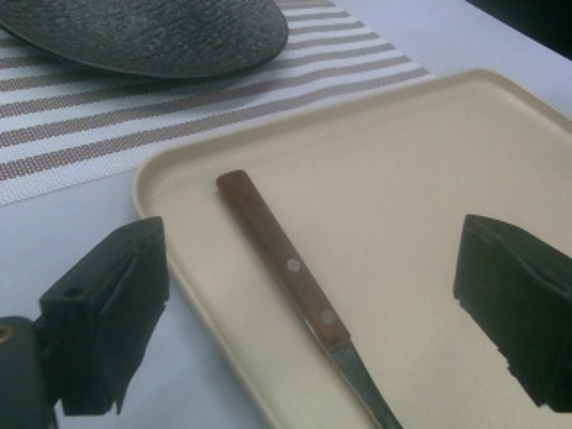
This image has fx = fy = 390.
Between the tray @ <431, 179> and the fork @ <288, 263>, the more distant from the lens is the tray.
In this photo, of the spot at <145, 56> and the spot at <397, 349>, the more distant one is the spot at <145, 56>.
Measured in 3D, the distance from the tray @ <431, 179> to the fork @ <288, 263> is 0.135 metres.
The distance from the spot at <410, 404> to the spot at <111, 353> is 0.130 metres.
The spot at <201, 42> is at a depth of 0.285 metres.
